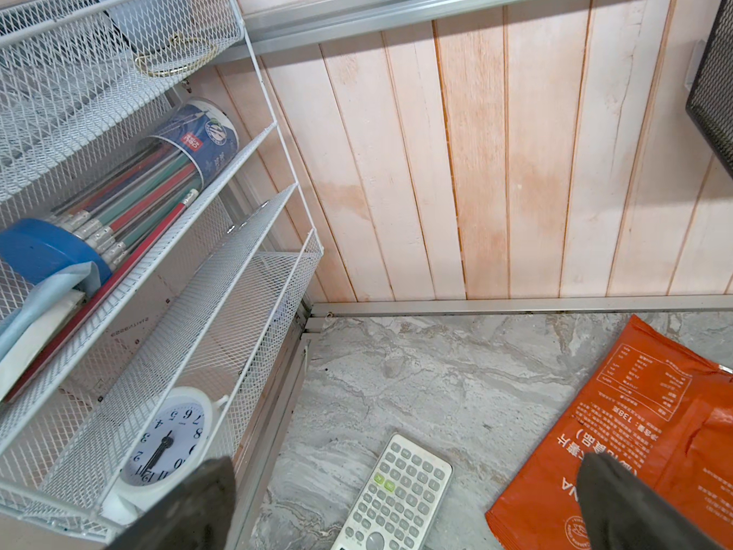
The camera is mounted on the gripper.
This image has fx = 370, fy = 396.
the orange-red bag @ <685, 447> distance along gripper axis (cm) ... 17.2
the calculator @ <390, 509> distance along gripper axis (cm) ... 15.7
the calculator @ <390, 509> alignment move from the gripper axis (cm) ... left: 1.6, then down: 28.3
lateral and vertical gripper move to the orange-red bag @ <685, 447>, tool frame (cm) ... right: 26.6, then down: 21.7
